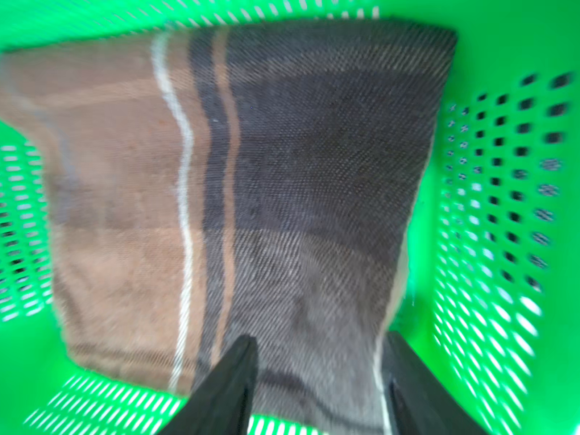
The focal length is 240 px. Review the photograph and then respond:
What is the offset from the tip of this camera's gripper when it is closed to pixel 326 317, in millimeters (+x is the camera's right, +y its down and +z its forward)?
(12, 1, 39)

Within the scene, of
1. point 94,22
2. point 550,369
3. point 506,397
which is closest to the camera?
point 550,369

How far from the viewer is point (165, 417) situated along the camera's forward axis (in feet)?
0.584

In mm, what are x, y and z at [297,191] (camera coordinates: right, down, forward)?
(5, -13, 136)

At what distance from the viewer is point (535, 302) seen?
0.084m

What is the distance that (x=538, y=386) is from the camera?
0.085 m

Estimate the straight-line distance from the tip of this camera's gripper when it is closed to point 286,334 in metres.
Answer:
0.056

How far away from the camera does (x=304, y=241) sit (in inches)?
5.48

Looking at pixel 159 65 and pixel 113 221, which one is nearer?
pixel 159 65

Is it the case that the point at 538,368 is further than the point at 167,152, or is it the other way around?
the point at 167,152

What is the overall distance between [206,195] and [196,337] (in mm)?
88

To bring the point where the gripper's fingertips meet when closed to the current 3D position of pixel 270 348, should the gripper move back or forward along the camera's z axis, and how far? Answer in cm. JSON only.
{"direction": "forward", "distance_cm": 5.6}

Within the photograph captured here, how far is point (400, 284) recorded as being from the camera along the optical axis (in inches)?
4.94

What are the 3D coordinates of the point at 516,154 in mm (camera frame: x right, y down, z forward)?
(87, -23, 85)

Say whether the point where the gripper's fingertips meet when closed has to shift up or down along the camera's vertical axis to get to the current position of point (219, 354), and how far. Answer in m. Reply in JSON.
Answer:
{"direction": "down", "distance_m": 0.030}

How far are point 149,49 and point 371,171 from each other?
0.126 m

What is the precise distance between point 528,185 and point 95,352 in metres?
0.278

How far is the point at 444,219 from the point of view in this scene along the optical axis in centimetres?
13.5

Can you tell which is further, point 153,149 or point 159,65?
point 153,149

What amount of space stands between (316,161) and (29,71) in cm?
17.1

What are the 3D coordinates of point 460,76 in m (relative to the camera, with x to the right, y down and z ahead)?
(0.081, -0.063, 0.108)

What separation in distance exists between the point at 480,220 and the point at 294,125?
0.101m

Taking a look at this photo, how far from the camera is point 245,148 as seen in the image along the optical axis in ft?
0.468

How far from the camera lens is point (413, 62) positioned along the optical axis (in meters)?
0.105

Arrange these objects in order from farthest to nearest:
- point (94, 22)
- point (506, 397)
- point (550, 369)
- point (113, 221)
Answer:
point (113, 221)
point (94, 22)
point (506, 397)
point (550, 369)

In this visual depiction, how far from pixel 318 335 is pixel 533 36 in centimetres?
15.0

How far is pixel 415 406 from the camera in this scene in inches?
2.50
